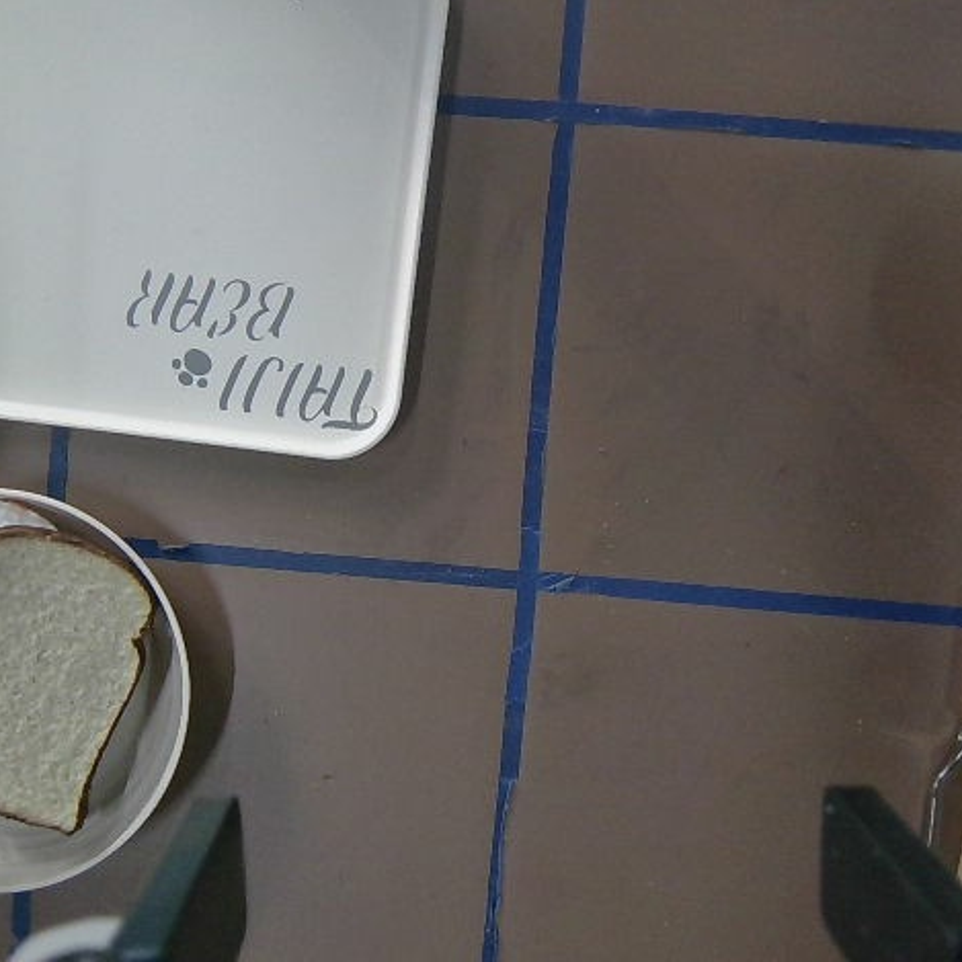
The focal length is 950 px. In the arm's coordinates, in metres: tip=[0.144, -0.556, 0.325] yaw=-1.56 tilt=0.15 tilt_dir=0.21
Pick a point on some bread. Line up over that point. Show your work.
Bread: at (11, 684)
Where the gripper would land: (501, 617)
Offset right in the picture ≈ -0.241 m
Offset up in the picture ≈ -0.027 m
Picture right, in the arm's axes = (cos(yaw), sin(yaw)) = (cos(-1.56), sin(-1.56)) = (0.011, -1.000)
Picture up, in the arm's axes = (-sin(yaw), cos(yaw)) = (1.000, 0.011)
Move = offset right * picture right + offset up * picture up = -0.241 * (0.011, -1.000) + (-0.027) * (1.000, 0.011) = (-0.030, 0.241) m
Goal = tip + move = (0.144, -0.556) + (-0.030, 0.241) = (0.114, -0.315) m
Length of the move = sqrt((-0.030)^2 + 0.241^2) = 0.243 m
Lined up before moving (within 0.02 m)? 0.243 >= 0.02, so no
